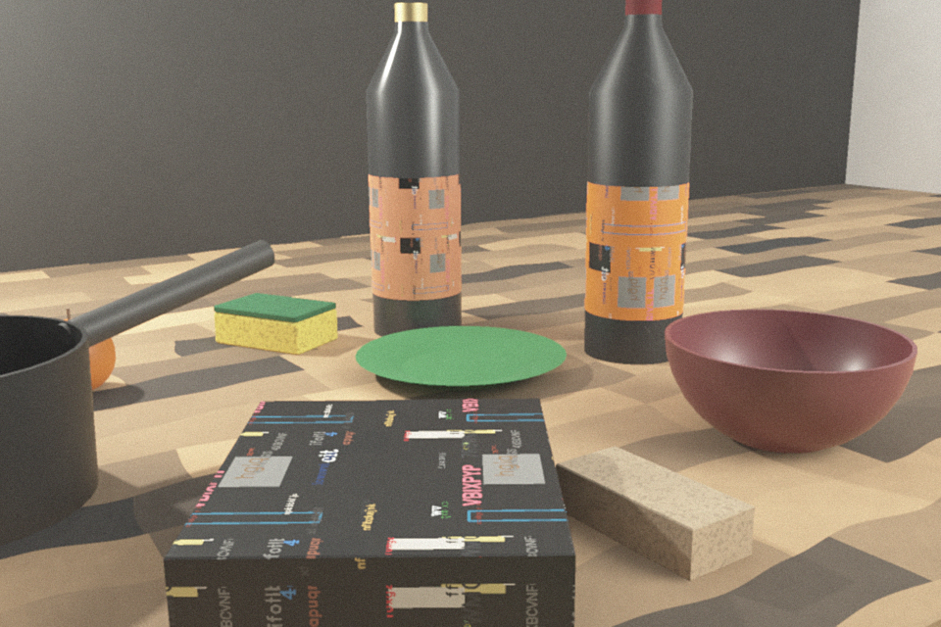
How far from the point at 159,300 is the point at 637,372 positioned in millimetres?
395

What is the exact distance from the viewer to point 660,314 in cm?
85.2

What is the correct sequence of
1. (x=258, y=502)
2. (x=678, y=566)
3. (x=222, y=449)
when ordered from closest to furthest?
(x=258, y=502) < (x=678, y=566) < (x=222, y=449)

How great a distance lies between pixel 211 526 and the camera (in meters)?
0.431

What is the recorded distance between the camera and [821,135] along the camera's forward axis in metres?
2.105

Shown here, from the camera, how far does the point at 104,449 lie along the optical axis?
678 millimetres

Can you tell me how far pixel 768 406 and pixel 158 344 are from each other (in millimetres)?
582

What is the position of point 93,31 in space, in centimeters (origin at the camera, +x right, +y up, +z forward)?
(-49.1, 36.7, 128.3)

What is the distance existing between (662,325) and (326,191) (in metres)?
0.783

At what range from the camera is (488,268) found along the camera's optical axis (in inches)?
50.39

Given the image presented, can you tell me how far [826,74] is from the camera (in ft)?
6.809

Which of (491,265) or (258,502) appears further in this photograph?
(491,265)

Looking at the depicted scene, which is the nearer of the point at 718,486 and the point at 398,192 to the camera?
the point at 718,486

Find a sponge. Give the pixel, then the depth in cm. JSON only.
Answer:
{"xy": [275, 323], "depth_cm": 89.9}

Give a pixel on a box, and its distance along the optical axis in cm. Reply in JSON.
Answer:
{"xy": [379, 520], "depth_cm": 43.6}

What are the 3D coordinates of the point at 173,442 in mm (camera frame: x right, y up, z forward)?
(-207, -90, 689)

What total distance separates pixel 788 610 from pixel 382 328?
1.820 feet

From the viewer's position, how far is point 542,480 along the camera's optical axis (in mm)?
477

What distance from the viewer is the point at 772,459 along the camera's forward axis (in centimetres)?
65.0
